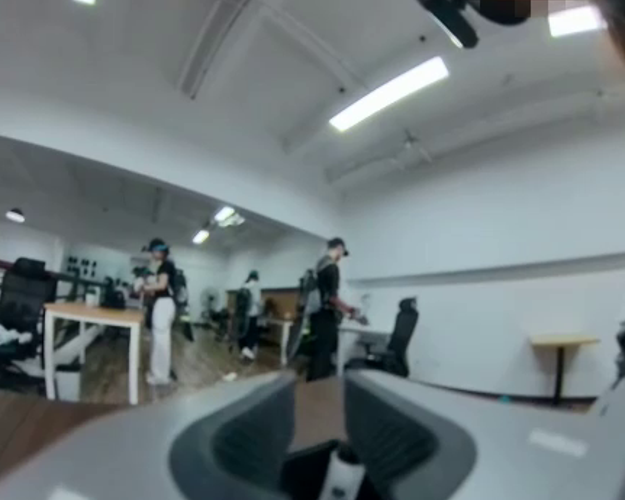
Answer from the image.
### Which is closer to where the photo was taken from, the spot at pixel (445, 238) or the spot at pixel (221, 352)?
the spot at pixel (445, 238)

### Tell me if the spot at pixel (350, 354) is farther away than the spot at pixel (312, 161). True or false?
false

### How far back from the lens is the spot at pixel (360, 280) (m)?
3.26 m

### Distance of the spot at pixel (487, 144) from the lens (m)?
2.18 m

### what is distance of the spot at pixel (454, 135) to the camera
[m]
2.17 m

### Find the distance between the spot at pixel (487, 144) and the spot at pixel (454, 135). [m]
0.53 m

